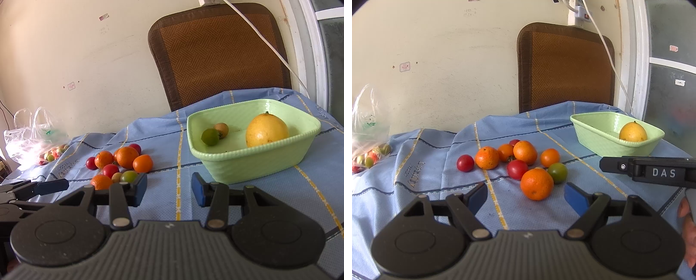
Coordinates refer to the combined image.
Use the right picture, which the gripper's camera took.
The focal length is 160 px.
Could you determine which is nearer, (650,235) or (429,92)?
(650,235)

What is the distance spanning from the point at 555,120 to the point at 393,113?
463mm

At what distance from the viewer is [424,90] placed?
1.117 ft

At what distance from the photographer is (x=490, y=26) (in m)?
0.324

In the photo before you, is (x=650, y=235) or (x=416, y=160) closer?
(x=650, y=235)

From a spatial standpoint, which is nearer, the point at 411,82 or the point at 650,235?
the point at 650,235

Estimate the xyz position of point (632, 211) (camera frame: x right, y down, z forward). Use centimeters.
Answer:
(5.8, 3.5, 7.0)

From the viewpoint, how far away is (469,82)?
37.7 cm

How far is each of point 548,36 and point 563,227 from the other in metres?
0.437

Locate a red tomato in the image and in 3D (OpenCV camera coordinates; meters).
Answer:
[518, 169], at (-0.013, 0.028, 0.210)

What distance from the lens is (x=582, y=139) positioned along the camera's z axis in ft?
1.008

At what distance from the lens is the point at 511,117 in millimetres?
397

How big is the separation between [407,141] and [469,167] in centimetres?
18.5

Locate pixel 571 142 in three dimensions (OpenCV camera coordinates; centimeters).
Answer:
(9.1, -1.2, 32.9)

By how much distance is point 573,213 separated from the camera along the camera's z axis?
0.534 feet

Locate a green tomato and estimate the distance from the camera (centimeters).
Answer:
[558, 173], 20.0 centimeters

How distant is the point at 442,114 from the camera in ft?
1.275

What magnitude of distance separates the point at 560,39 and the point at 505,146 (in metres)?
0.347

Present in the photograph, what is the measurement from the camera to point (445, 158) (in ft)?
0.896
